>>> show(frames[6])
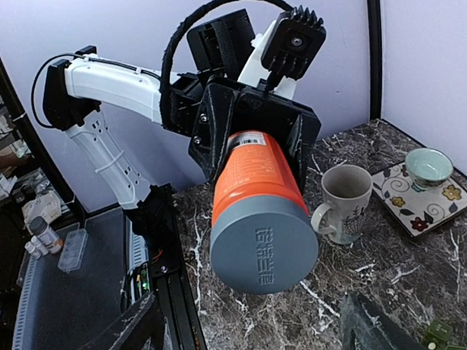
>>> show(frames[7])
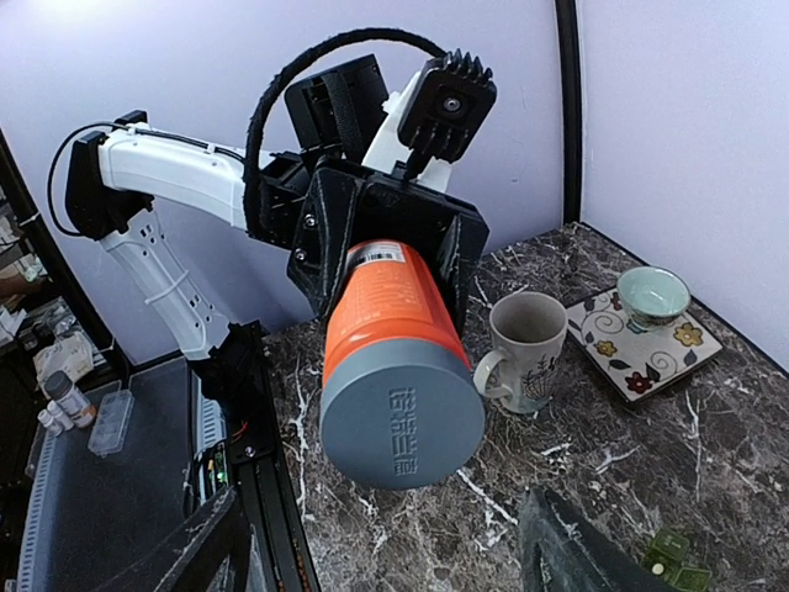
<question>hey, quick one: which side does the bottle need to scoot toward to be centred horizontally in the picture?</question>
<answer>Right</answer>
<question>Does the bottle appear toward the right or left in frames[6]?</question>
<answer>Left</answer>
